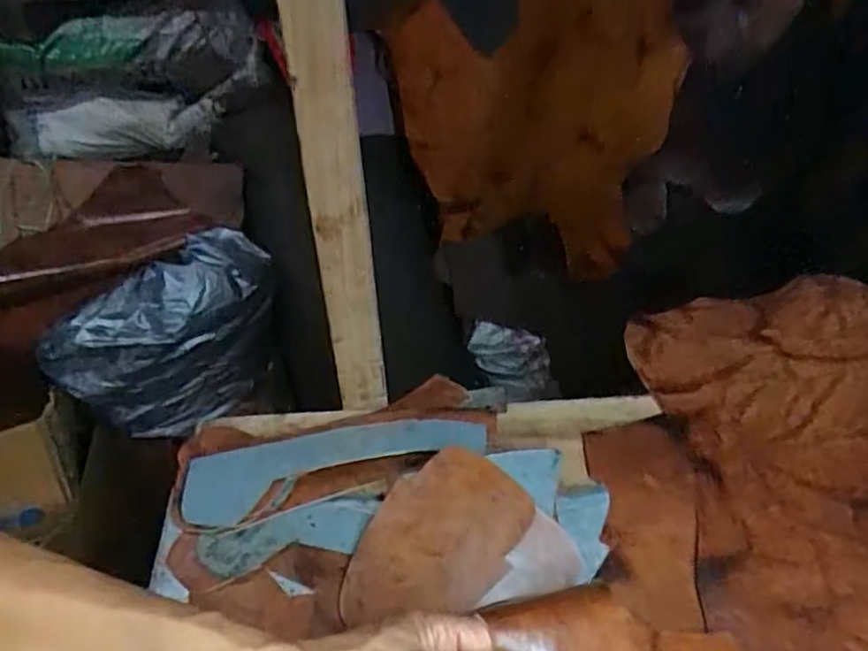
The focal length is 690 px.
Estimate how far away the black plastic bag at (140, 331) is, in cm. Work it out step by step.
Edges: (61, 388), (268, 254)
Physical span ≈ 44.6 cm
Span in pixels = √((268 - 61)² + (388 - 254)²) = 247 px
Depth = focal length × physical span / span in pixels = 690 × 44.6 / 247 = 124.6 cm
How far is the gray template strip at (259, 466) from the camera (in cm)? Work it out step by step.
Edges: (180, 502), (486, 433)
Physical span ≈ 24.0 cm
Span in pixels = √((486 - 180)² + (502 - 433)²) = 314 px
Depth = focal length × physical span / span in pixels = 690 × 24.0 / 314 = 52.7 cm
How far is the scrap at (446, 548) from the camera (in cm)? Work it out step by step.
Edges: (339, 611), (579, 553)
Physical span ≈ 17.3 cm
Span in pixels = √((579 - 339)² + (611 - 553)²) = 247 px
Depth = focal length × physical span / span in pixels = 690 × 17.3 / 247 = 48.3 cm
